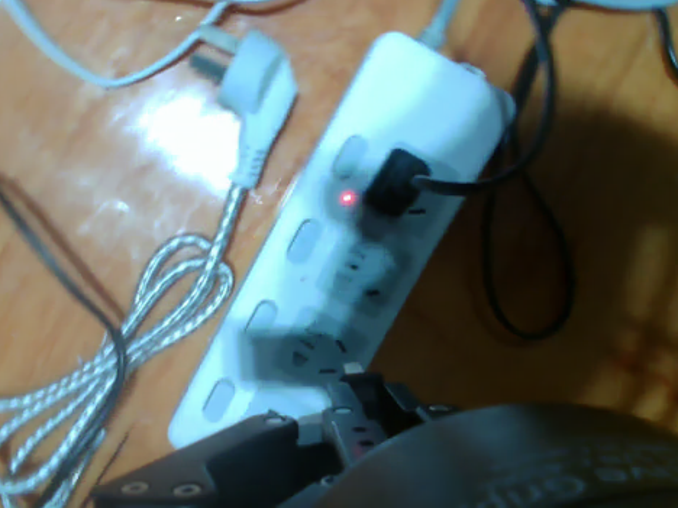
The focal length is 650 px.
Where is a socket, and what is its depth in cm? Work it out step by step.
Position in the image: (344, 254)
Edge pixels: (273, 228), (403, 301)
Apparent size = sqrt((403 - 273)**2 + (301 - 228)**2) = 149 px
True size ~ 6.8 cm
Distance = focal length * true size / apparent size = 650 * 6.8 / 149 = 29.7 cm
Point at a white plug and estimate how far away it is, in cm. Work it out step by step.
Position in the image: (257, 96)
Edge pixels: (227, 107), (295, 84)
Apparent size = sqrt((295 - 227)**2 + (107 - 84)**2) = 72 px
True size ~ 3.3 cm
Distance = focal length * true size / apparent size = 650 * 3.3 / 72 = 29.8 cm
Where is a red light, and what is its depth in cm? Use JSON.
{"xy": [348, 197], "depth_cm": 29.3}
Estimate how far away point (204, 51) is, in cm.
31.3
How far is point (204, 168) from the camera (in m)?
0.324
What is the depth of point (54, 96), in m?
0.320
